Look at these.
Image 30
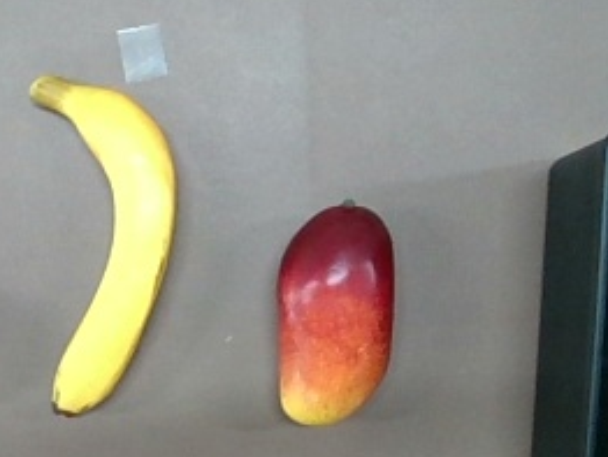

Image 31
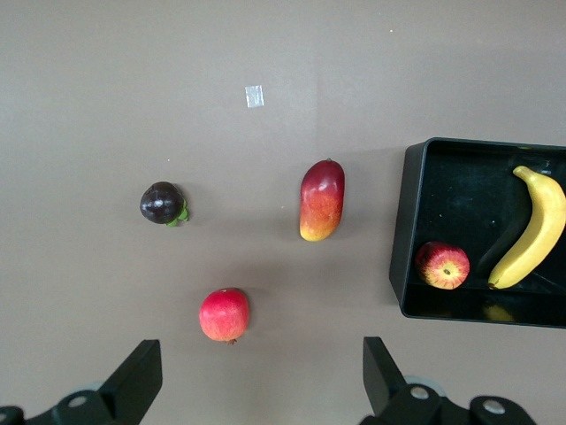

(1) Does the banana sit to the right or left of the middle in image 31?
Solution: right
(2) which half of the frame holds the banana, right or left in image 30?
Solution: left
